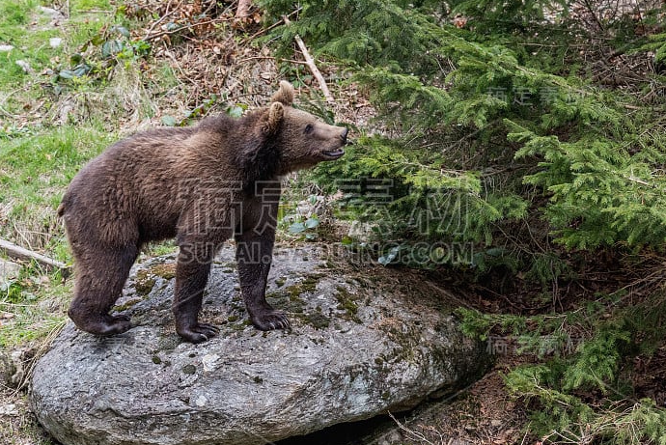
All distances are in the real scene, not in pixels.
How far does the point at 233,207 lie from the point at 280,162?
56 centimetres

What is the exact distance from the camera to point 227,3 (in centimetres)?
1122

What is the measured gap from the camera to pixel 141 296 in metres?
6.40

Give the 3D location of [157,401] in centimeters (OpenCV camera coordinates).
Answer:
(-132, 135, 535)

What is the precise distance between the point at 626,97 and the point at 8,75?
8875mm

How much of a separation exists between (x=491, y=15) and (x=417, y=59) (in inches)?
28.5

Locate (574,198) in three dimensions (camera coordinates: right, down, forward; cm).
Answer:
(152, -15, 451)

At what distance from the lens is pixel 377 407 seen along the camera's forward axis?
578 cm

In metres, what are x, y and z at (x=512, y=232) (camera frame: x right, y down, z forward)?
(1.67, 0.09, 6.66)

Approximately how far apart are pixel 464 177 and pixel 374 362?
5.54ft

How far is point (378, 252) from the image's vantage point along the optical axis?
712 centimetres

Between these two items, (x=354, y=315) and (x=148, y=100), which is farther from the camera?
(x=148, y=100)

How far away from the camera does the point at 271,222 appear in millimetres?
5988

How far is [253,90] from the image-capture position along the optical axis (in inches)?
401

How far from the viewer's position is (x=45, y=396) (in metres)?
5.64

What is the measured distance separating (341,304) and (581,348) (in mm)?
2021

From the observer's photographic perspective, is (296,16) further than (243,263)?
Yes

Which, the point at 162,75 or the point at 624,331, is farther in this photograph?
the point at 162,75

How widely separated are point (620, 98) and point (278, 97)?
2.73 meters

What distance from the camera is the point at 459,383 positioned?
630 cm

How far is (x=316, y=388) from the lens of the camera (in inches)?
216
